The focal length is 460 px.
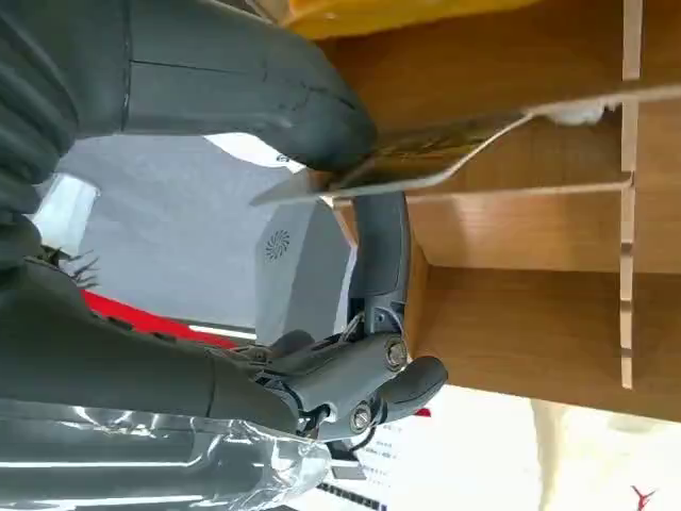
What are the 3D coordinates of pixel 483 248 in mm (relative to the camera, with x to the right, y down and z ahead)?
(75, -4, 241)

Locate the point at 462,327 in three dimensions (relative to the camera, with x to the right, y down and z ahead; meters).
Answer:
(0.065, 0.038, 0.244)

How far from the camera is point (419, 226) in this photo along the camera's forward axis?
0.249 meters

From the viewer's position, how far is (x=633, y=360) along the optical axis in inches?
7.62

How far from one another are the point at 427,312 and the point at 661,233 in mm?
119

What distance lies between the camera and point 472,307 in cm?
24.7

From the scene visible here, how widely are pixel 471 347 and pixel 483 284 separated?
0.036 metres

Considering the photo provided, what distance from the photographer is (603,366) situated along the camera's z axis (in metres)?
0.200

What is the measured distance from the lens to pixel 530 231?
0.218 m

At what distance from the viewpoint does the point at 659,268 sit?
0.204 meters

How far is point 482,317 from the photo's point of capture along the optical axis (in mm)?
241

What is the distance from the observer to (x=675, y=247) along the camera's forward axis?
0.629 feet

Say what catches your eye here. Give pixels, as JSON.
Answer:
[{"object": "thin cardboard partition", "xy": [627, 192]}, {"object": "thin card", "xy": [410, 161]}]

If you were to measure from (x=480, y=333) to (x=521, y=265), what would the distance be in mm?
42
